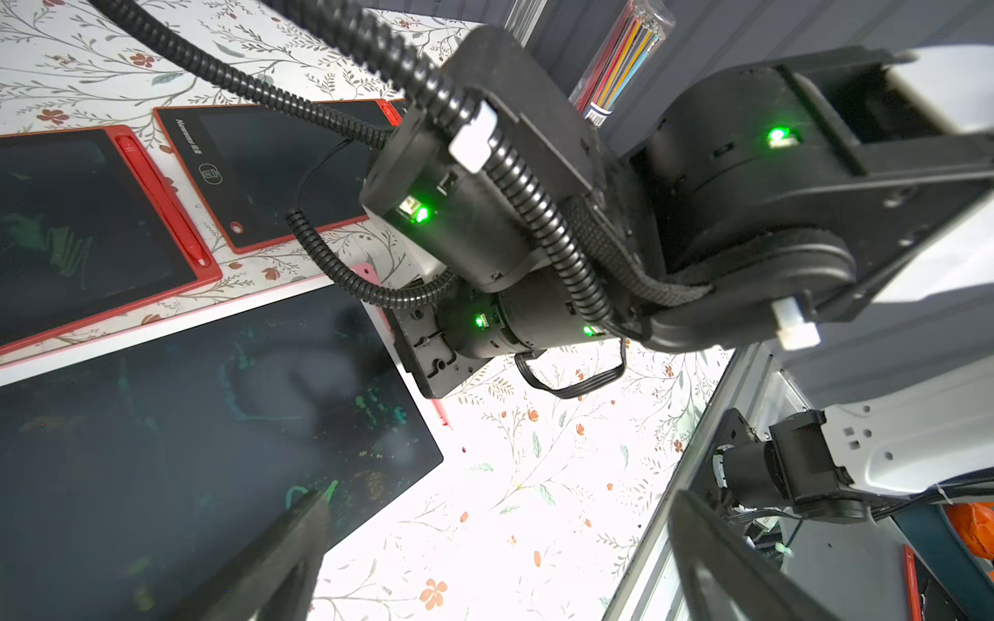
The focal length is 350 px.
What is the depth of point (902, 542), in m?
0.549
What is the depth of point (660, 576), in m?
0.325
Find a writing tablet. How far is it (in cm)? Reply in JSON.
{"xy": [101, 244], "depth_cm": 23.0}
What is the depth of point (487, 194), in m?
0.103
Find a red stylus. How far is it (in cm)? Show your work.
Location: (132, 151)
Opposite edges: (122, 136), (204, 266)
Apparent size = sqrt((204 - 122)^2 + (266 - 136)^2) = 154 px
Real size: about 11.7 cm
Distance = focal length * real size / apparent size = 350 * 11.7 / 154 = 26.6 cm
